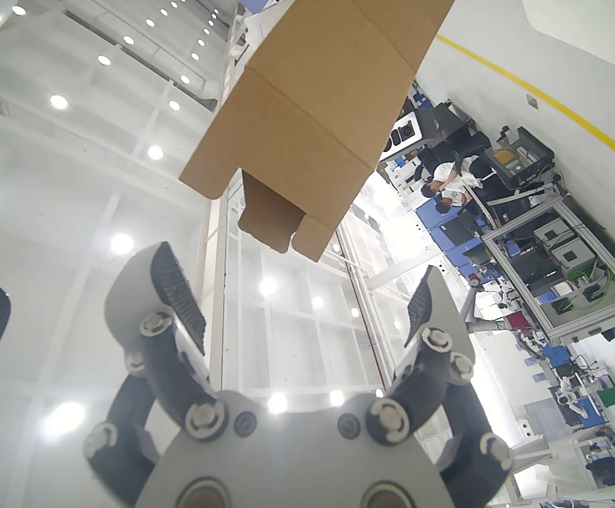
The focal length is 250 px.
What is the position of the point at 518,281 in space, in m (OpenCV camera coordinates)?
(2.150, 0.277, 2.464)

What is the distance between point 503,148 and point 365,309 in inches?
292.27

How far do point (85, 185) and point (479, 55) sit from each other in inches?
294.55

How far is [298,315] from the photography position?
24.729 ft

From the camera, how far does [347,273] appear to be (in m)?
9.803

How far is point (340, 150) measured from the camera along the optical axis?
124 mm

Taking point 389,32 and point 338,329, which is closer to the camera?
point 389,32

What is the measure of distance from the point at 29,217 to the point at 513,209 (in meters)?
8.087

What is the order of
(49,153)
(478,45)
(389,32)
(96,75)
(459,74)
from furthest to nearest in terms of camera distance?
(96,75) > (49,153) > (459,74) > (478,45) > (389,32)

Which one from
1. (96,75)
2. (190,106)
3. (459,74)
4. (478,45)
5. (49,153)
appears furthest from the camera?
(190,106)

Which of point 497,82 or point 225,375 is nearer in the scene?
point 497,82

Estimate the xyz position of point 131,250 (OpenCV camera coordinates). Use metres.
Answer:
(-4.213, -0.093, 5.551)

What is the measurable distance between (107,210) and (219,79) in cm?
744.5

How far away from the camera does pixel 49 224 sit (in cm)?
452.6

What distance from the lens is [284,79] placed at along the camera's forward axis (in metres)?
0.111

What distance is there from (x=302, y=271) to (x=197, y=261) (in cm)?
360.3

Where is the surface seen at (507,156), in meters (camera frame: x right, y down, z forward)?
(2.071, -1.003, 2.483)

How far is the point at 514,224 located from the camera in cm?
260.2

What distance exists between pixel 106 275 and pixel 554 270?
756.7 cm

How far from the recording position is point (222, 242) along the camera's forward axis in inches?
238.84

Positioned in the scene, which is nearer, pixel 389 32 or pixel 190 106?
pixel 389 32

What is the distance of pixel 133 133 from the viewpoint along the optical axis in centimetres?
638.5

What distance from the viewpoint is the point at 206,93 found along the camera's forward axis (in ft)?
29.035
